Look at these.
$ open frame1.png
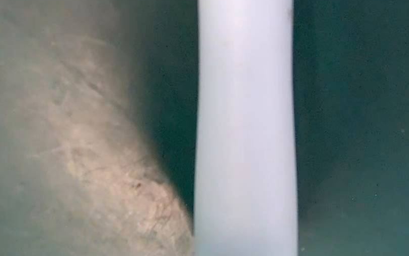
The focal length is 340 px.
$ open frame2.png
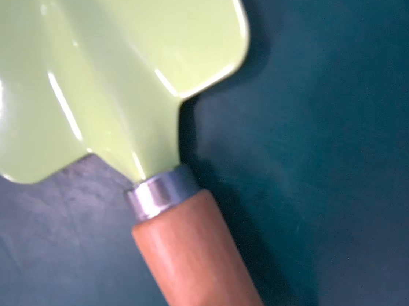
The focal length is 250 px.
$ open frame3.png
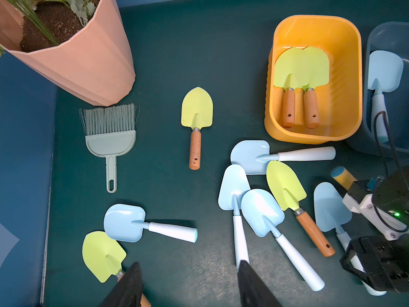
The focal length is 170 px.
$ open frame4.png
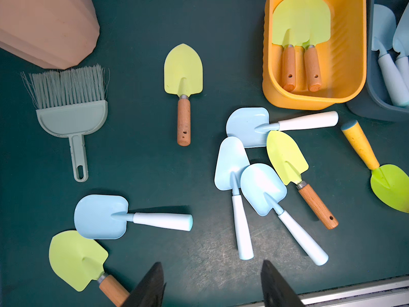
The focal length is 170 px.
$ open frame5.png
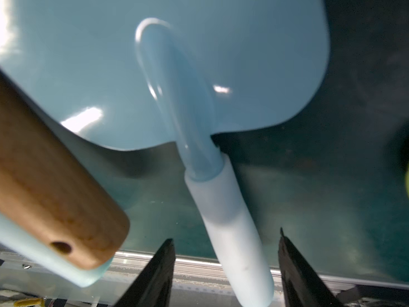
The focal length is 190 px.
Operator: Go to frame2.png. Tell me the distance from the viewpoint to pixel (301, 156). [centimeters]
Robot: 6.9 centimetres
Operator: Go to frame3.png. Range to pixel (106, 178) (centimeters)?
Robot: 36.7 centimetres
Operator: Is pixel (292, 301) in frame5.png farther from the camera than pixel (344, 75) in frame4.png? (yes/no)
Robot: no
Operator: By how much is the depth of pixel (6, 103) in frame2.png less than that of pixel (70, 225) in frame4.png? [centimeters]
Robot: 23.4 centimetres
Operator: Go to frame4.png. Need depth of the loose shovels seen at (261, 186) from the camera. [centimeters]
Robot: 30.5 centimetres
